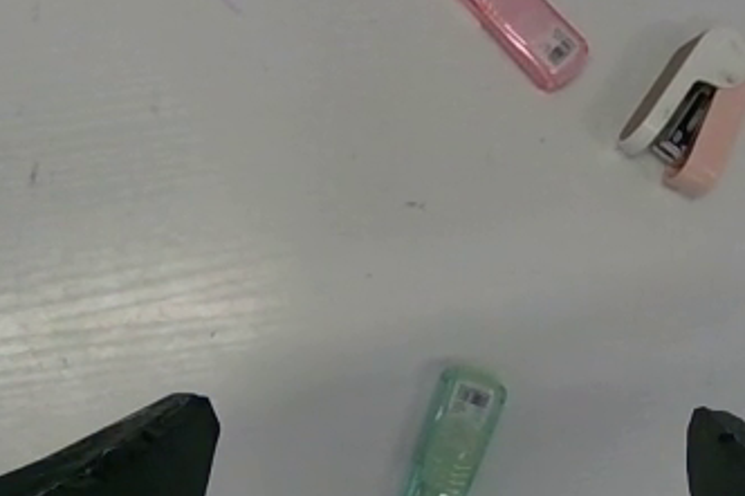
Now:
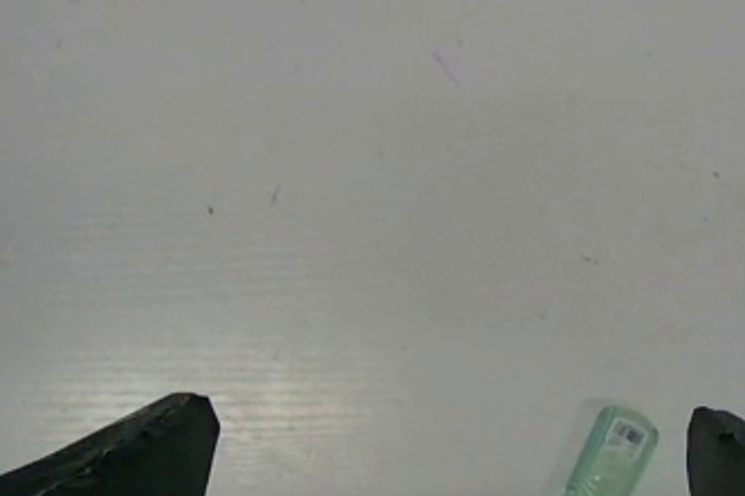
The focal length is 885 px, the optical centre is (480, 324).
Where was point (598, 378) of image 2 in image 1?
[435, 336]
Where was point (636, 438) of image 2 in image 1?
[481, 401]
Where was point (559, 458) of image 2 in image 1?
[402, 430]
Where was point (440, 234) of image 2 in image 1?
[238, 197]
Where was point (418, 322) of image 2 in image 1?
[225, 301]
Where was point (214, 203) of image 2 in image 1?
out of view
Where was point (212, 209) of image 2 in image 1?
out of view
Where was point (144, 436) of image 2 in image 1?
on the gripper
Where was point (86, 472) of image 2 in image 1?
on the gripper
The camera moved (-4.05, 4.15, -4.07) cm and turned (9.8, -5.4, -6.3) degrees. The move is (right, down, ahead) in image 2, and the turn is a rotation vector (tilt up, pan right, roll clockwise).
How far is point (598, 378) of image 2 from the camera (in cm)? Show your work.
Match in image 1: (435, 336)
Lens distortion: small
Without the rotation = (435, 336) rotated by (-9.8, 5.4, 6.3) degrees = (509, 489)
Disparity in y = 489 - 378 = 111 px
Pixels from centre = 489 - 324 = 165 px
Depth = (focal length × move down - pixels from centre × move ahead) / disparity = (885 × 4.15 - 165 × (-4.07)) / 111 = (3672.75 - (-671.55)) / 111 = 4344.3 / 111 = 39.1 cm
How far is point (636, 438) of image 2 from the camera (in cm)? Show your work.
Match in image 1: (481, 401)
Lens distortion: small
Without the rotation = (481, 401) rotated by (-9.8, 5.4, 6.3) degrees = (549, 562)
Disparity in y = 562 - 438 = 124 px
Pixels from centre = 562 - 324 = 238 px
Depth = (focal length × move down - pixels from centre × move ahead) / disparity = (885 × 4.15 - 238 × (-4.07)) / 124 = (3672.75 - (-968.66)) / 124 = 4641.41 / 124 = 37.4 cm
